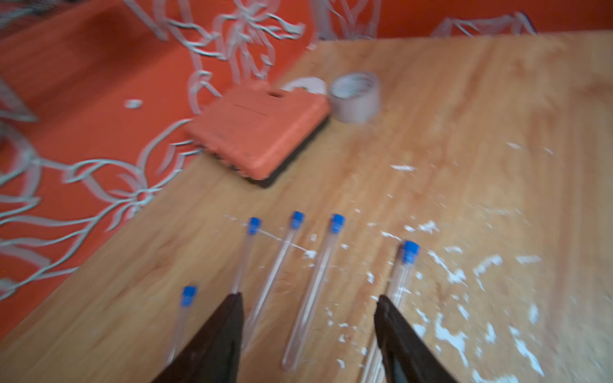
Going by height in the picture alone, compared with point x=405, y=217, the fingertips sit lower.
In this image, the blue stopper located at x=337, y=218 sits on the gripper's right.
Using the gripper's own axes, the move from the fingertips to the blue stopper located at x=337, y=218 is 0.04 meters right, 0.08 meters down and 0.17 meters forward.
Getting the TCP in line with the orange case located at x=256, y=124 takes 0.10 meters left and 0.00 meters up.
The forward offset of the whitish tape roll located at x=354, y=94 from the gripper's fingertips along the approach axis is 0.35 meters.
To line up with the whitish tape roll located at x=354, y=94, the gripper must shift right.
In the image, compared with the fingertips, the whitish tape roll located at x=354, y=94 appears higher.
